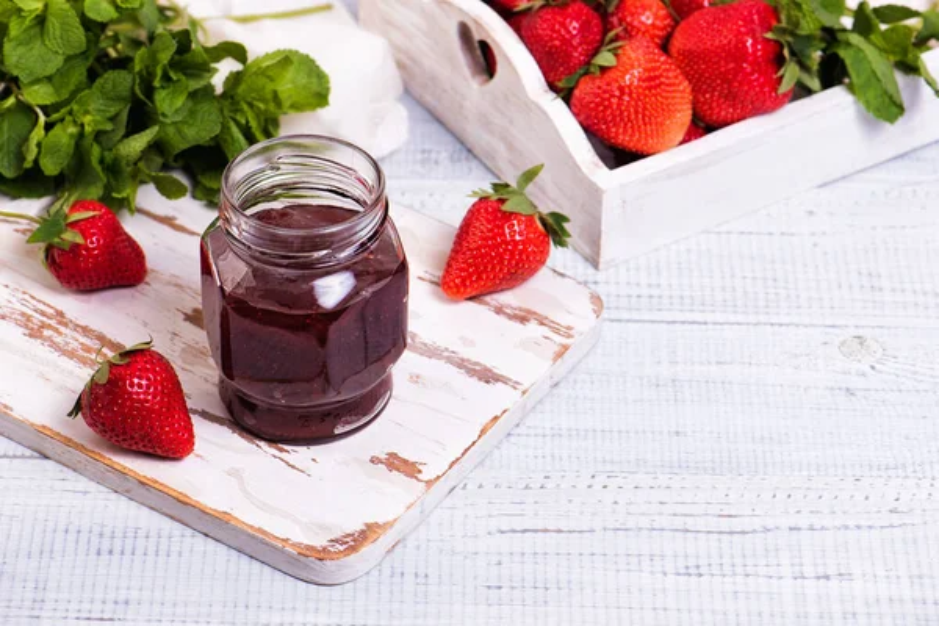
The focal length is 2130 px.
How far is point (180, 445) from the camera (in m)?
0.713
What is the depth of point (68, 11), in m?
0.787
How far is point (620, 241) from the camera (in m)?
0.818
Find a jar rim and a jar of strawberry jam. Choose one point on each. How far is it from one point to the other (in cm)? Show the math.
Jar rim: pixel (310, 140), depth ≈ 72.5 cm
Jar of strawberry jam: pixel (305, 288), depth ≈ 68.6 cm
Offset in the image plane ≈ 5.1 cm
Depth offset = 72.5 - 68.6 = 3.9 cm
Straight-line distance = sqrt(offset in the image plane^2 + depth offset^2) = sqrt(5.1^2 + 3.9^2) = 6.4 cm
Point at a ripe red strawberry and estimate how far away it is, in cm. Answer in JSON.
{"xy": [501, 241], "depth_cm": 77.0}
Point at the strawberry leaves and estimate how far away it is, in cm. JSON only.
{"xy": [528, 205], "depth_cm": 77.2}
